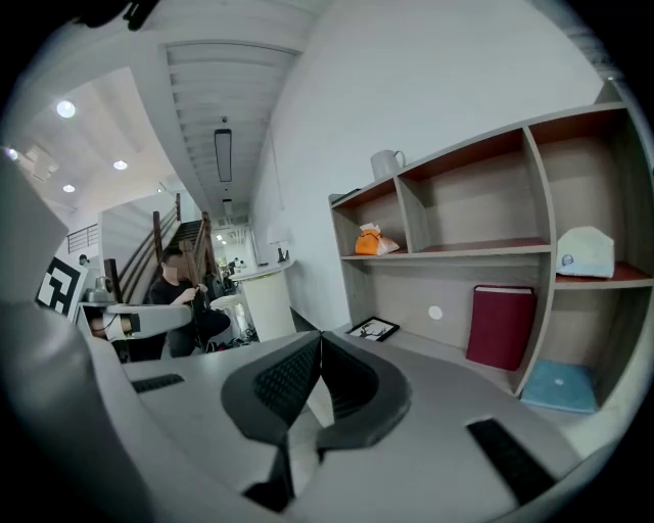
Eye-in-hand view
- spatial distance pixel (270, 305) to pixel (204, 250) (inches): 139
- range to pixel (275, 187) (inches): 66
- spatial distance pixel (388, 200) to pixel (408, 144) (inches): 8
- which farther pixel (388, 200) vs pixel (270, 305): pixel (270, 305)
